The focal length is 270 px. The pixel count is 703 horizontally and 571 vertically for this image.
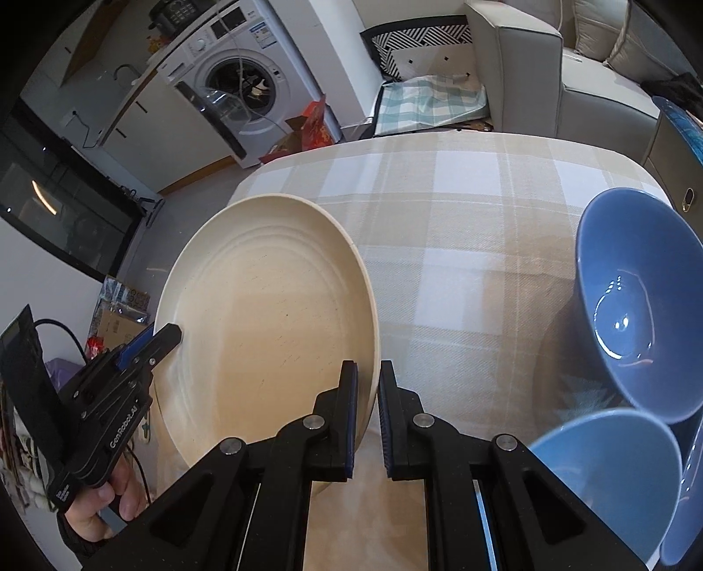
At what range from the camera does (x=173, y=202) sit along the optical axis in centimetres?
159.9

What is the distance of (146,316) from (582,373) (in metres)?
1.69

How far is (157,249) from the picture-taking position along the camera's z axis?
55.86 inches

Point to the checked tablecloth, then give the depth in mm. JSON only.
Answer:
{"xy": [462, 229], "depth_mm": 244}

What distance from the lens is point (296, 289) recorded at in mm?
162

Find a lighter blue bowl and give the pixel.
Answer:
(611, 479)

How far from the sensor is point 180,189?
1.63 meters

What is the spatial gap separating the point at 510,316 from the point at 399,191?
0.18 meters

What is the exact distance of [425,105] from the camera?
3.098 feet

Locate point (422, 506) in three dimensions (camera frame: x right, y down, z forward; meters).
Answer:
(0.046, 0.157, 0.161)

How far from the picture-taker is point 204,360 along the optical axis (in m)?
0.18

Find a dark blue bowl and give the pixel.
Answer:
(637, 303)

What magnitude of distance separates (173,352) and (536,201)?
371mm

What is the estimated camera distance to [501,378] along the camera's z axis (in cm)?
18.7

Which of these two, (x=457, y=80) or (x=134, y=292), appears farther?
(x=134, y=292)

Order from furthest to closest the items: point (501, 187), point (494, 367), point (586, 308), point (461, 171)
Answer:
point (461, 171) → point (501, 187) → point (494, 367) → point (586, 308)

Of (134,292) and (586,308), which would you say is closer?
(586,308)

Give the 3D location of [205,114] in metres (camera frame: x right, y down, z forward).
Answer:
(-0.516, -0.616, 0.603)

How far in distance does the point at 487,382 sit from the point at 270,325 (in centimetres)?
16.6

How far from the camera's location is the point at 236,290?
17.9cm
